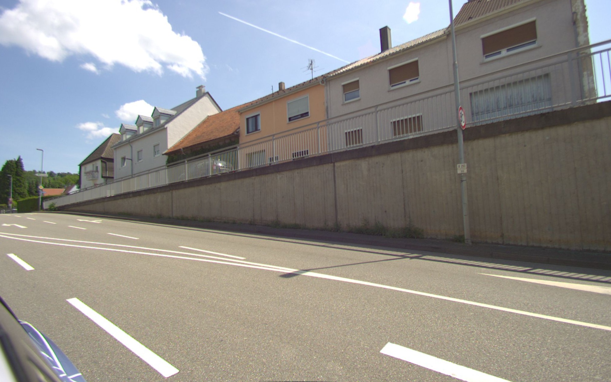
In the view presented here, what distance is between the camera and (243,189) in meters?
14.7

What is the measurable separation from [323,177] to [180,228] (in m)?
8.07

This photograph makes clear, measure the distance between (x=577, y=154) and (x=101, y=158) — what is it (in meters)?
49.9

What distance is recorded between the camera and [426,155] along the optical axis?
9185 mm

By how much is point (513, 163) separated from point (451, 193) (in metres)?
1.60

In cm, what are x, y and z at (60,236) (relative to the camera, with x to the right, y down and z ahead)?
(-970, 183, 1284)

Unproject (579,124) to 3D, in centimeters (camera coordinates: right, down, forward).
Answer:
(615, -140, 699)

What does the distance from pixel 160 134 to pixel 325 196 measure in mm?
28348

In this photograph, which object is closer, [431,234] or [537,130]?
[537,130]

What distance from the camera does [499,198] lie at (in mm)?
7978

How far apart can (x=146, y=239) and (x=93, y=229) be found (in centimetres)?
603

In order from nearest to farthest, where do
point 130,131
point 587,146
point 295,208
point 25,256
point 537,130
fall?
point 587,146
point 537,130
point 25,256
point 295,208
point 130,131

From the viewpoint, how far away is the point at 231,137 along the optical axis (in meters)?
26.3

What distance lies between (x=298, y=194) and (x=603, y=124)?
28.7ft

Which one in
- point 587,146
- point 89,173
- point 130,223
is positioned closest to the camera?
point 587,146

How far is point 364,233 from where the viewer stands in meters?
10.3

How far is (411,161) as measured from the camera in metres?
9.48

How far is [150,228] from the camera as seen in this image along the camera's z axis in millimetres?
15521

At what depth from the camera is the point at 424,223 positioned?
9.21 m

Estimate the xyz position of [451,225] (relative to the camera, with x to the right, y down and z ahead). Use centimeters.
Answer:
(415, 94, 875)

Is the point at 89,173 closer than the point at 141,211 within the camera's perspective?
No

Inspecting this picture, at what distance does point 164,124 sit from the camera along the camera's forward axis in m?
34.3

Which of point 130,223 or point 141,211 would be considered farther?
point 141,211
